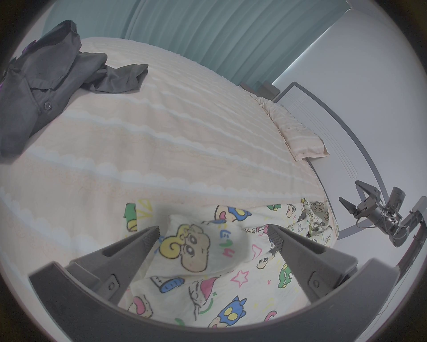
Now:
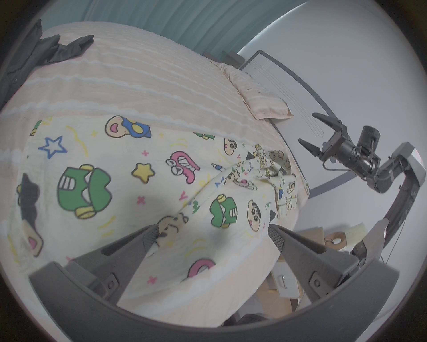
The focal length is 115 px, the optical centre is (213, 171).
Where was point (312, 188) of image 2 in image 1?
[341, 230]
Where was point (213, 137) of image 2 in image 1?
[280, 206]
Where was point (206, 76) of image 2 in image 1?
[254, 118]
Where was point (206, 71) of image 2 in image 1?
[251, 111]
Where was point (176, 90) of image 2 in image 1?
[242, 150]
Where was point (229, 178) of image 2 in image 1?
hidden
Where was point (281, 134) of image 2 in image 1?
[316, 172]
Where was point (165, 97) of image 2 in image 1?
[238, 162]
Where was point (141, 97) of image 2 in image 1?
[221, 167]
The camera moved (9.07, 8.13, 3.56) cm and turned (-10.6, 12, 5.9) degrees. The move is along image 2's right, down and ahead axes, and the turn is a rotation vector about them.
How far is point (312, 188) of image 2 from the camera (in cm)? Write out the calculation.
Match in image 1: (341, 230)
Lens distortion: too large to triangulate
Depth by eye ≈ 65.4 cm
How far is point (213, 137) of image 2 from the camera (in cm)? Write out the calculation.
Match in image 1: (280, 206)
Lens distortion: too large to triangulate
Depth by eye ≈ 20.7 cm
